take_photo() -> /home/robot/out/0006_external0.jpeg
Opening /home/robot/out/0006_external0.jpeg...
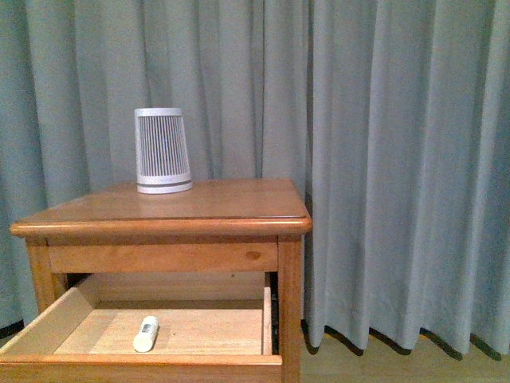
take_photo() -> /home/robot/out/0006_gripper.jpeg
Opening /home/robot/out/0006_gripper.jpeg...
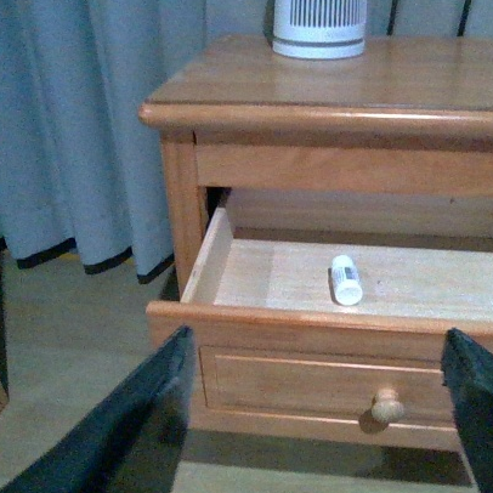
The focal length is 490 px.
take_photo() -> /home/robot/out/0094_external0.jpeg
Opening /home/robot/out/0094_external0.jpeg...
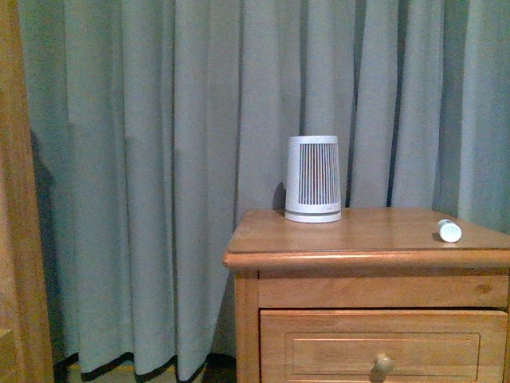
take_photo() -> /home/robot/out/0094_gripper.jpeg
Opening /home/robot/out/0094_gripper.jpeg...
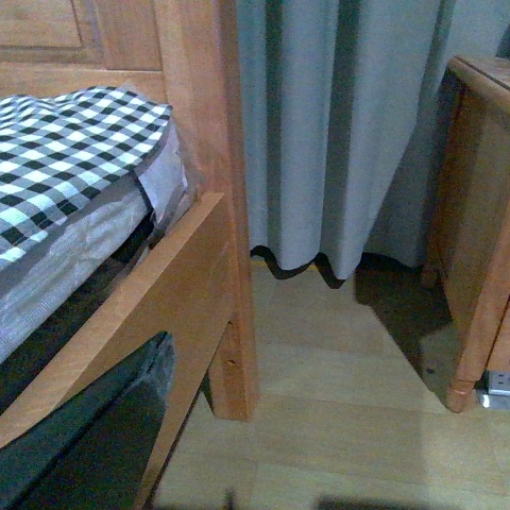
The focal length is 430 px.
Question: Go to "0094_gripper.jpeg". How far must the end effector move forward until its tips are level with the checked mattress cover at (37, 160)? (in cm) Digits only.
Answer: 20.3

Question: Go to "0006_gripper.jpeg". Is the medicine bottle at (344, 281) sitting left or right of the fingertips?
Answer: right

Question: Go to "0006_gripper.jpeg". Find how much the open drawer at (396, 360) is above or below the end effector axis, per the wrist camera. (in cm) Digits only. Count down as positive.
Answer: 18.8

